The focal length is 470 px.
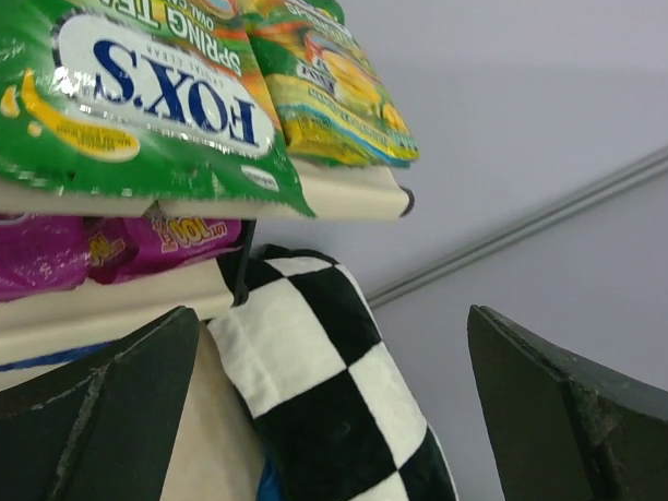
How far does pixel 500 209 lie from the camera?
2.893ft

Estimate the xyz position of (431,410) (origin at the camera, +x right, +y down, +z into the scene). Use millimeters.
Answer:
(196, 322, 944)

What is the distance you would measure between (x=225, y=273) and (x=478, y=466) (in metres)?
0.654

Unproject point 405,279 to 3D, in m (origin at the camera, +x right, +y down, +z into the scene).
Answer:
(0.158, 0.065, 1.043)

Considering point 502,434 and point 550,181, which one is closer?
point 502,434

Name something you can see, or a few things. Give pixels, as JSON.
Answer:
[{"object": "green bag", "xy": [123, 93]}]

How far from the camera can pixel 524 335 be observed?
0.110 metres

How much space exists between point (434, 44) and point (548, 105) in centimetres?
22.5

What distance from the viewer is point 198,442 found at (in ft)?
2.066

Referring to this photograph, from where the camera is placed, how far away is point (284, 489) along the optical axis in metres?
0.613

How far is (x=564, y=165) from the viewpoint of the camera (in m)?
0.802

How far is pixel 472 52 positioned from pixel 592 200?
450 millimetres

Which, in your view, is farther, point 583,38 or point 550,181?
point 550,181

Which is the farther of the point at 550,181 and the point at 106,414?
the point at 550,181

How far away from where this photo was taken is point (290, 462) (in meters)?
0.607

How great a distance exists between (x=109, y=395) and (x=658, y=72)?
800mm

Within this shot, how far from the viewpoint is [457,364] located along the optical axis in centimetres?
93.8

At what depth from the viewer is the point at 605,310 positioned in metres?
0.806
